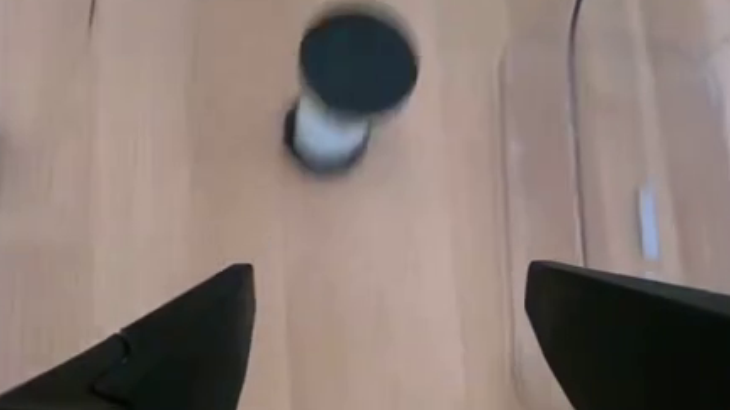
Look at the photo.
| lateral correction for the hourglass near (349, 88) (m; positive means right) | -0.010 |
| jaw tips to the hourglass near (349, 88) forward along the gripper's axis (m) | 0.113 |
